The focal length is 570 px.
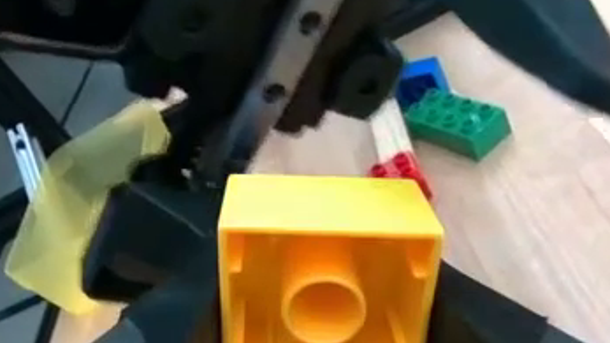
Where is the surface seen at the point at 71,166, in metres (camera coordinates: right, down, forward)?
(-0.235, -0.005, 0.556)

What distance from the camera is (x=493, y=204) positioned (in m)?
0.34

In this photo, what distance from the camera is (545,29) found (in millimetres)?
76

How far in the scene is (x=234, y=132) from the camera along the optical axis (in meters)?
0.15

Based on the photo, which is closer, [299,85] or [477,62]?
[299,85]

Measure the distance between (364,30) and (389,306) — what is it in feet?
0.28

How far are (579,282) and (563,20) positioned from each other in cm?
23.1

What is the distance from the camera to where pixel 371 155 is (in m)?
0.42

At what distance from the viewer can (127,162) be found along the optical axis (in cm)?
56.8

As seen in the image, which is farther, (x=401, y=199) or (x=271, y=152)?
(x=271, y=152)

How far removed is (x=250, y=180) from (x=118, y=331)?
0.03 metres

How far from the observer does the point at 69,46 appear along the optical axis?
13.7 cm

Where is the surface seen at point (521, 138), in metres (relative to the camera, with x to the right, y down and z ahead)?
(0.135, -0.021, 0.366)

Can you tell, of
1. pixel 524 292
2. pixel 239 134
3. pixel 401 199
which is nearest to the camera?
pixel 401 199

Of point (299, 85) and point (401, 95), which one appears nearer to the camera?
point (299, 85)

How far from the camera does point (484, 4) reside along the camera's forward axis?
0.08 metres

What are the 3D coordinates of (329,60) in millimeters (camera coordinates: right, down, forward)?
(6, -29, 151)

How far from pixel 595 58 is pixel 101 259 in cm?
12.5

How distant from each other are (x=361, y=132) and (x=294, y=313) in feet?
1.23

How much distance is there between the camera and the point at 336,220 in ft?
0.27

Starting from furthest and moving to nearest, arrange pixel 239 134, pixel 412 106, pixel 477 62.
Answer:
pixel 477 62 > pixel 412 106 > pixel 239 134

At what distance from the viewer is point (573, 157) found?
0.34m

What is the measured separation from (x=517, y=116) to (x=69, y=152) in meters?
0.41
